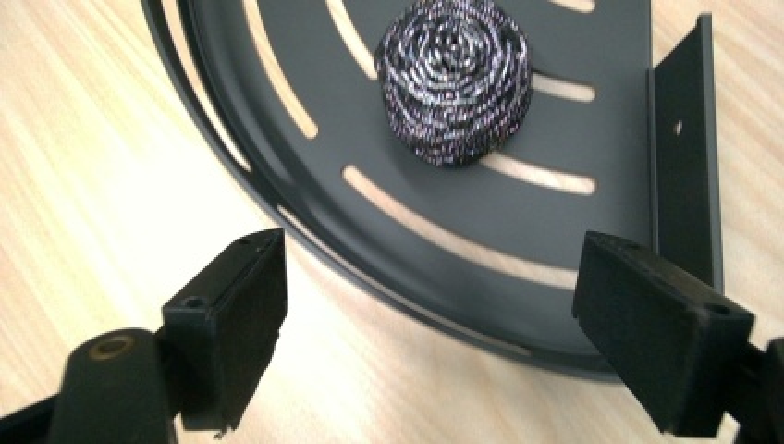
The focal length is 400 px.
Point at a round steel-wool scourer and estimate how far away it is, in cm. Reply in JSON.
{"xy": [453, 63], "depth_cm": 14.3}
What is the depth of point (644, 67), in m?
0.17
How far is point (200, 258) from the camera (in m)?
0.19
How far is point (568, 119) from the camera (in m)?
0.17
